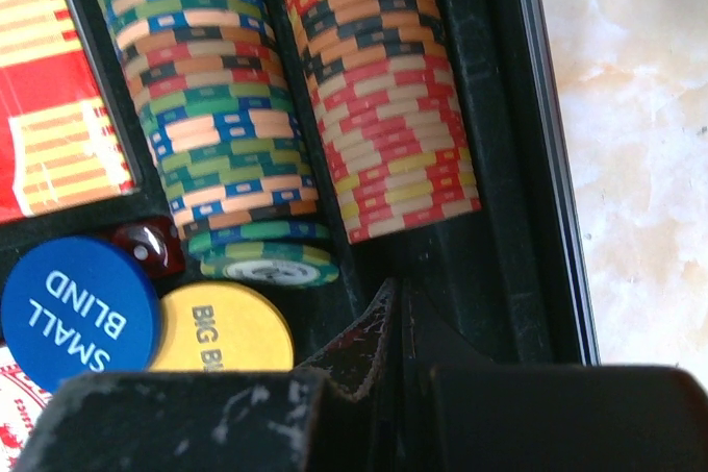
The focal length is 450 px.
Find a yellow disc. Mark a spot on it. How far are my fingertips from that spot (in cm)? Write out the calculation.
Where the fingertips would meet: at (404, 287), depth ~ 14.9 cm
Yellow disc: at (224, 331), depth ~ 13.5 cm
Ahead = object depth - fingertip depth = 13.5 - 14.9 = -1.4 cm
Right of the fingertips ~ -5.4 cm
Down from the fingertips ~ 1.2 cm
Total distance = sqrt(ahead**2 + right**2 + down**2) = sqrt((-1.4)**2 + (-5.4)**2 + 1.2**2) = 5.7 cm
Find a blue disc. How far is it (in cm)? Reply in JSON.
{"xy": [80, 318], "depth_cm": 12.8}
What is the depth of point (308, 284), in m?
0.148
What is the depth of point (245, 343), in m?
0.136
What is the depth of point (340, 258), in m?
0.134
